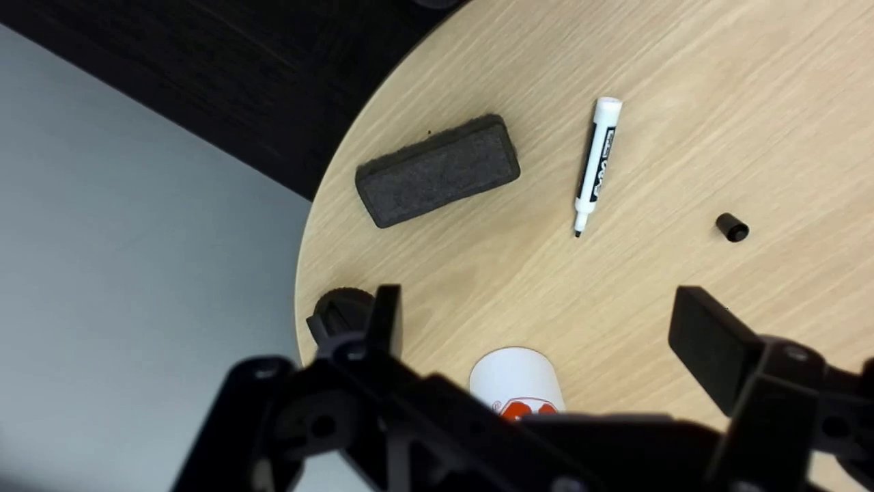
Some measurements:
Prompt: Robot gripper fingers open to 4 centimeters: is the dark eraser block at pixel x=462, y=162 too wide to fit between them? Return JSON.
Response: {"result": true}

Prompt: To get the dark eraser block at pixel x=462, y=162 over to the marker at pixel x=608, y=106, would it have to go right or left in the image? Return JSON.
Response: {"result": "right"}

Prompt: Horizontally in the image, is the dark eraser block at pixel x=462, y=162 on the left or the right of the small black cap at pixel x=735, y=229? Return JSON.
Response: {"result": "left"}

